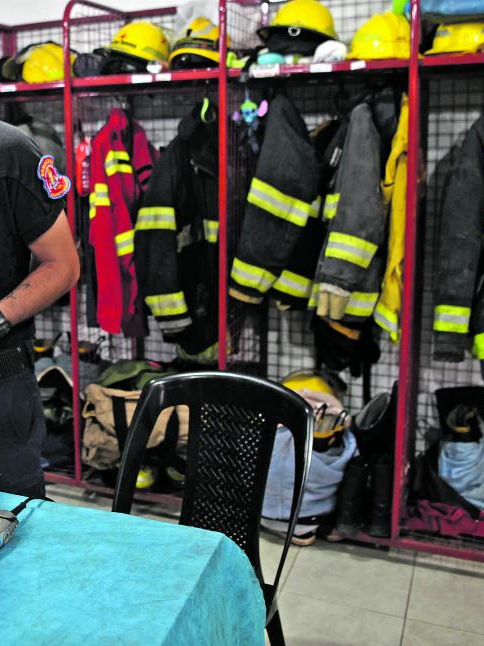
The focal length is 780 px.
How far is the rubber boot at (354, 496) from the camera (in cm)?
316.0
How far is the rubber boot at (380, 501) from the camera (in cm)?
313.7
